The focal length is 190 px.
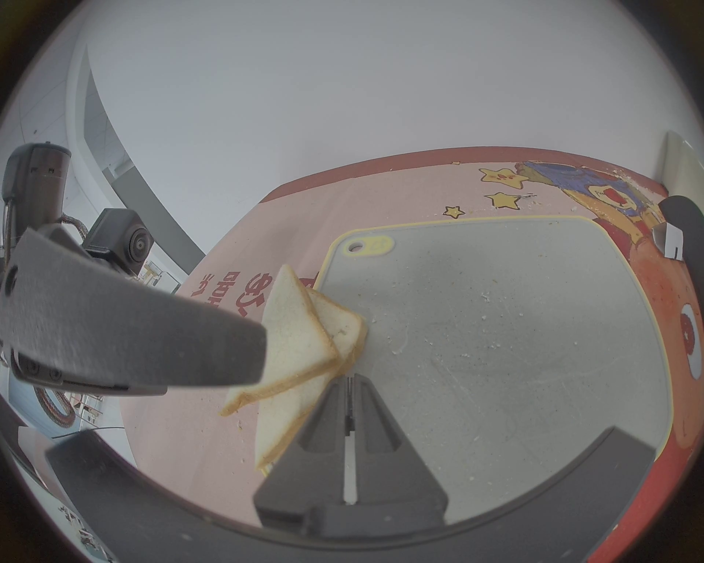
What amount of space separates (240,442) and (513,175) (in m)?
0.380

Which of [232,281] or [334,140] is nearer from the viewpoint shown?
[232,281]

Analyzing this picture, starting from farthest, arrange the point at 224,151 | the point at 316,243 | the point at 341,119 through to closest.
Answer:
the point at 224,151, the point at 341,119, the point at 316,243

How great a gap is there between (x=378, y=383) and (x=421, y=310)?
0.162 feet

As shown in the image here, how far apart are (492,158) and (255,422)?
42.2cm

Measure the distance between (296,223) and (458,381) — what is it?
258 mm

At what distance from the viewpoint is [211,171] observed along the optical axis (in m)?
0.503

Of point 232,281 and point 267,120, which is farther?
point 267,120

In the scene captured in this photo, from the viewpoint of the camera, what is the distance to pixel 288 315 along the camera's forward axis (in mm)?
106

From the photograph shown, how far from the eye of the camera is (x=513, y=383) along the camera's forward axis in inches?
2.60

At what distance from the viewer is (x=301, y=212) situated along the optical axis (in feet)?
0.911

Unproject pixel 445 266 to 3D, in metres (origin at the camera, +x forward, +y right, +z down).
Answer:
(0.125, 0.066, -0.011)

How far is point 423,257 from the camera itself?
0.136 m

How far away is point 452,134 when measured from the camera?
0.273m

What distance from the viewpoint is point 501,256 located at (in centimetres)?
11.4

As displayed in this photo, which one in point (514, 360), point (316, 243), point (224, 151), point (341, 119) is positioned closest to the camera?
point (514, 360)

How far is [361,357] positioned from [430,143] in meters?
0.396

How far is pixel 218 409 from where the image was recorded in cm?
10.8

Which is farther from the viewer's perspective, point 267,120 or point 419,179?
point 267,120

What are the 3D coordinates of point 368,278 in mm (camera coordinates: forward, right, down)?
(140, 13, -2)

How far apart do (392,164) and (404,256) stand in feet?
0.831

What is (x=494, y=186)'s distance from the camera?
6.85 inches

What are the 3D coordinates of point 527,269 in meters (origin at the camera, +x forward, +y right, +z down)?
(0.099, 0.118, -0.008)
